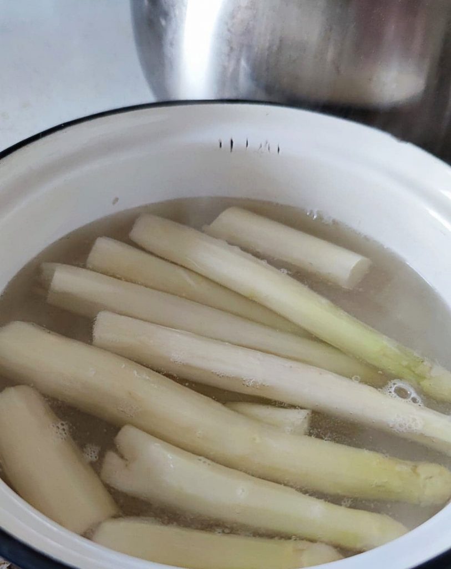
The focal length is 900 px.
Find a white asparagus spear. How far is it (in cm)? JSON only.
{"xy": [188, 317], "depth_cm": 39.3}
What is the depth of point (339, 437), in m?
0.37
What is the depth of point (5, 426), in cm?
35.2
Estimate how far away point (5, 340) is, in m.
0.37
